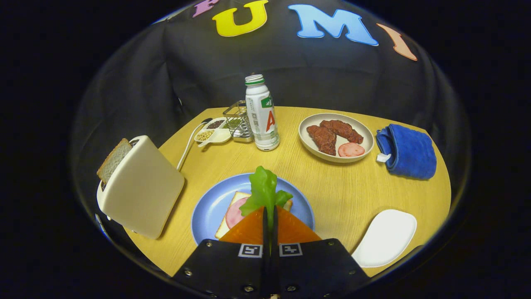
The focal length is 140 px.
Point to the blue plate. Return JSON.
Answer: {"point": [207, 207]}
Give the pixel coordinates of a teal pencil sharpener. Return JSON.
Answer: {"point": null}
